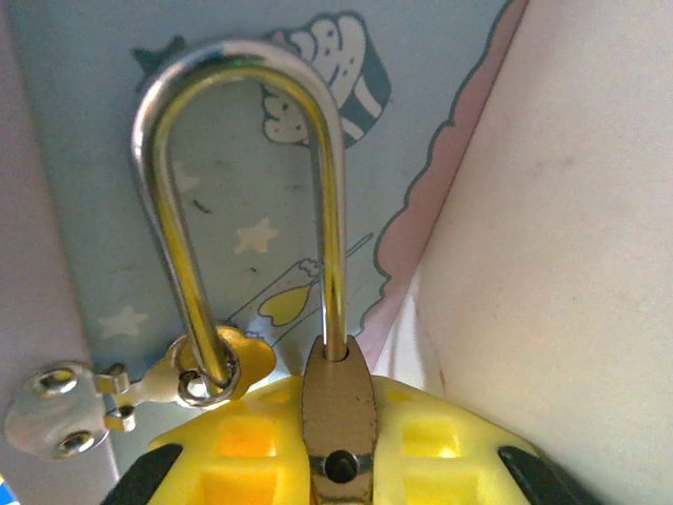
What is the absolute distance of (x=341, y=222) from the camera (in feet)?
0.215

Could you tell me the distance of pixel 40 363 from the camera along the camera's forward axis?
2.42 inches

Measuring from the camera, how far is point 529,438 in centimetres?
6.3

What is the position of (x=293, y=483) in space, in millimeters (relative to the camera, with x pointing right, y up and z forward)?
(-5, -32, 57)

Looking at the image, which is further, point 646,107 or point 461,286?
point 461,286

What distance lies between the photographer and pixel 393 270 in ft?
0.275

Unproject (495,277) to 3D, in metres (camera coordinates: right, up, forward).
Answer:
(0.026, -0.004, 0.065)

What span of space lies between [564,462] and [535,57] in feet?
0.189

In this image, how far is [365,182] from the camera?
6.8 centimetres

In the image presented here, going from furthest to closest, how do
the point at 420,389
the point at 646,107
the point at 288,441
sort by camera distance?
the point at 420,389 > the point at 288,441 > the point at 646,107

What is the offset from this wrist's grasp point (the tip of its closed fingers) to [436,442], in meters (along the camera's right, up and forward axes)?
(0.017, 0.000, -0.021)

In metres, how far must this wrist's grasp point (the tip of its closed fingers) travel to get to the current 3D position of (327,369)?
0.020

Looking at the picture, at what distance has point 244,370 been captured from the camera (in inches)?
3.04

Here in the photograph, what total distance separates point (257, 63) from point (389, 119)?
0.072 ft

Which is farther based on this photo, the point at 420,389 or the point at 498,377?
the point at 420,389

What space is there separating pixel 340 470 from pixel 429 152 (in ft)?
0.171

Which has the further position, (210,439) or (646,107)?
(210,439)

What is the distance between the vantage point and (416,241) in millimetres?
80

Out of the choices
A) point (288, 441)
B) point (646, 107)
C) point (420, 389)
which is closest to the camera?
point (646, 107)

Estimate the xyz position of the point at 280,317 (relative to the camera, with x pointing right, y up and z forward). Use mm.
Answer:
(-11, -13, 82)

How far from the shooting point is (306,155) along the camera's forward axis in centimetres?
6.3

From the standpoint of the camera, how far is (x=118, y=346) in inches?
2.72

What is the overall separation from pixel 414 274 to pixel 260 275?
0.107ft

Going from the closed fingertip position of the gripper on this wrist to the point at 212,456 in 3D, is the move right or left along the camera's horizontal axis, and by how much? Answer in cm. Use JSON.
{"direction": "left", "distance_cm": 2.0}

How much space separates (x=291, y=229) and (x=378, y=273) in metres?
0.022

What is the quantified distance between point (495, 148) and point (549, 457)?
4.8 cm
